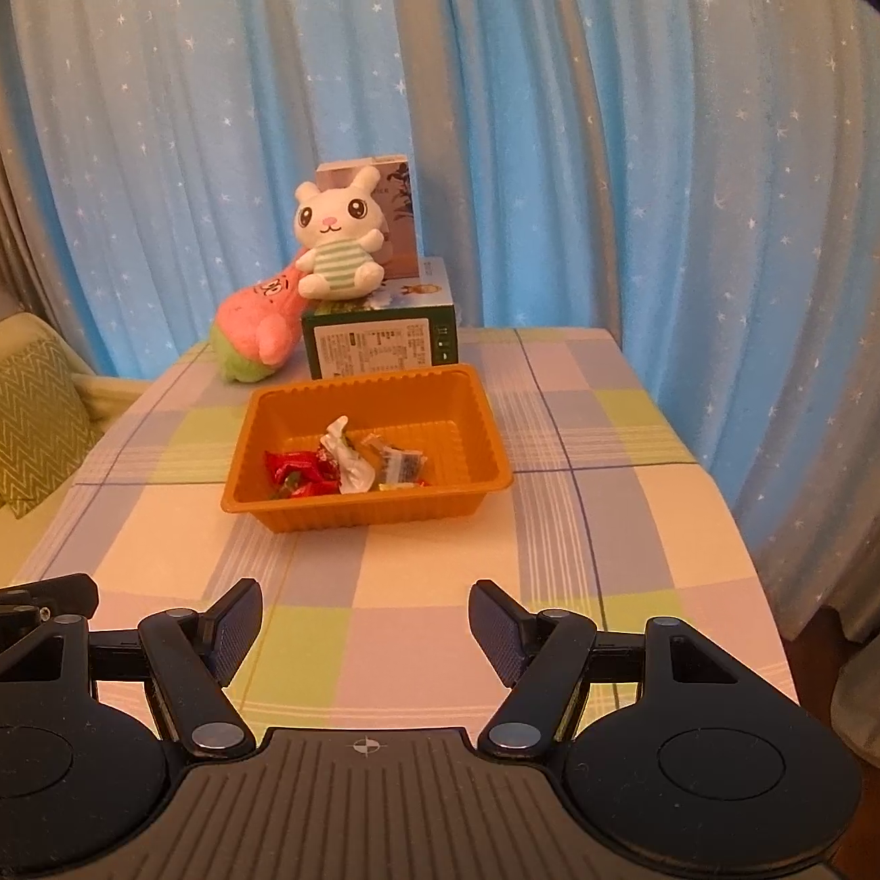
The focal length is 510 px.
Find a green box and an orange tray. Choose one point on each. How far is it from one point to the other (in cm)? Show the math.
Green box: at (406, 325), depth ≈ 64.1 cm
Orange tray: at (436, 411), depth ≈ 61.8 cm
Offset across the image ≈ 12.0 cm
Depth offset = 64.1 − 61.8 = 2.3 cm
Total distance = √(offset across the image² + depth offset²) = √(12.0² + 2.3²) = 12.2 cm
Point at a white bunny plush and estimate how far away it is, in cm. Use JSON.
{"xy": [338, 221], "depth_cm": 60.9}
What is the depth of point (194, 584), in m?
0.47
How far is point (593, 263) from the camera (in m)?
0.77
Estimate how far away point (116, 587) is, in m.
0.48
